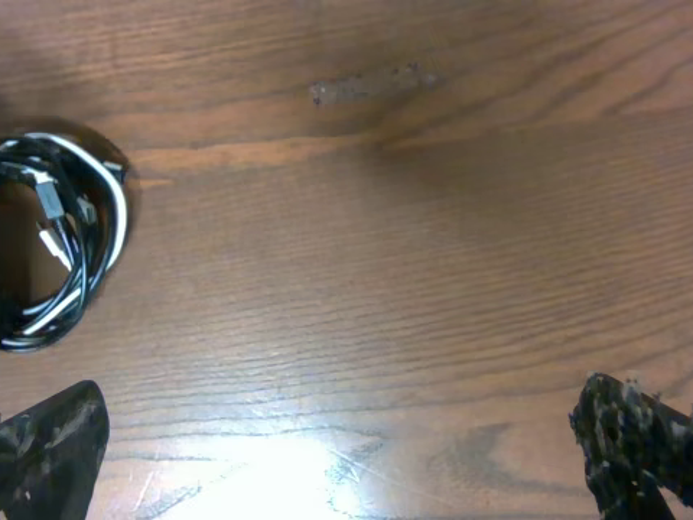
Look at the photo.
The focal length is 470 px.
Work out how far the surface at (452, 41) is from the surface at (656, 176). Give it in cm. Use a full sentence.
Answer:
Taking depth into account, the surface at (452, 41) and the surface at (656, 176) are 15.7 centimeters apart.
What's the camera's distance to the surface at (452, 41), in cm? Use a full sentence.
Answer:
From where the picture was taken, the surface at (452, 41) is about 30.8 centimeters away.
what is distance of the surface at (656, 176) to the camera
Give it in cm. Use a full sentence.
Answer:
The surface at (656, 176) lies at roughly 30.2 centimeters from the camera.
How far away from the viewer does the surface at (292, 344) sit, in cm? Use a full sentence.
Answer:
The camera is separated from the surface at (292, 344) by 29.4 centimeters.
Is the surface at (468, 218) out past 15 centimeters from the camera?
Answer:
Yes.
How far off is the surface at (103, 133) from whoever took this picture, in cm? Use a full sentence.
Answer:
Relative to the camera, the surface at (103, 133) sits at a depth of 30.3 centimeters.
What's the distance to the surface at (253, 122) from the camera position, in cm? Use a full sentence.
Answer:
The surface at (253, 122) lies at roughly 30.4 centimeters from the camera.
